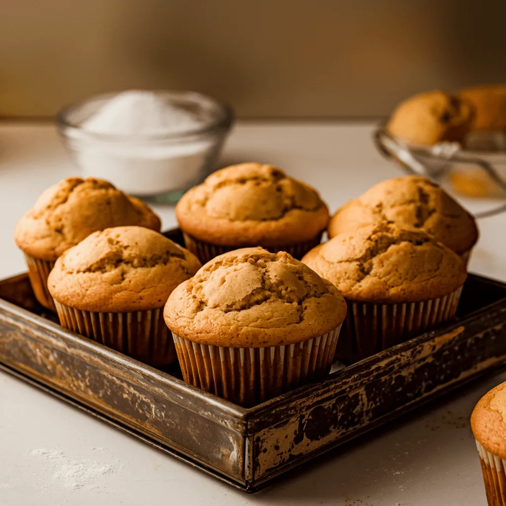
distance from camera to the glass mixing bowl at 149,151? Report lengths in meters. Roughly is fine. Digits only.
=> 0.86
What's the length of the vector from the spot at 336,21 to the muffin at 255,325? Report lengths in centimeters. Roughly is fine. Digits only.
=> 62
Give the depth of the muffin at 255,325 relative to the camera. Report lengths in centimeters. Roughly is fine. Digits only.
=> 52
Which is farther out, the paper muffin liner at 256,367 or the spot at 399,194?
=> spot at 399,194
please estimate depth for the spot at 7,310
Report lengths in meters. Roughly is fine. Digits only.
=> 0.59
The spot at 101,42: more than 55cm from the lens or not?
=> Yes
